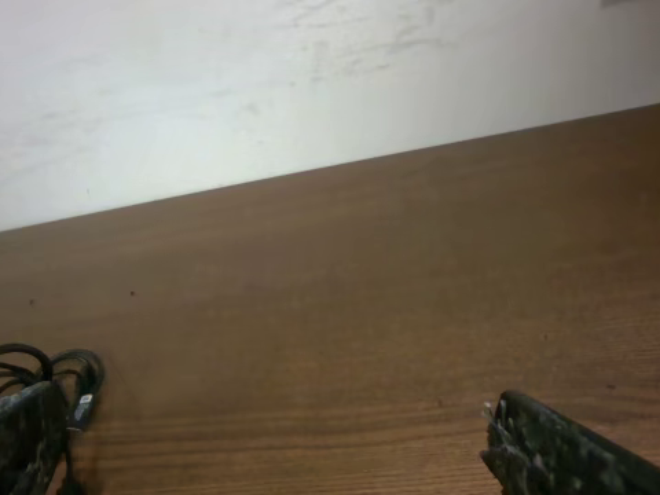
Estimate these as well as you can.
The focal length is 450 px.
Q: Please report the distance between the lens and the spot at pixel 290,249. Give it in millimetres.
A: 455 mm
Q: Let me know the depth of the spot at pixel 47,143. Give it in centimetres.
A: 57.6 cm
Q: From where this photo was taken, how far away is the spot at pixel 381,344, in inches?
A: 12.9 in
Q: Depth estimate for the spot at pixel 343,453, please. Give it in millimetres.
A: 260 mm
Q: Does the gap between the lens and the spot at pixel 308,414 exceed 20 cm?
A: yes
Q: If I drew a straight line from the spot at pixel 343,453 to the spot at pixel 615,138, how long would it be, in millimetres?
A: 485 mm
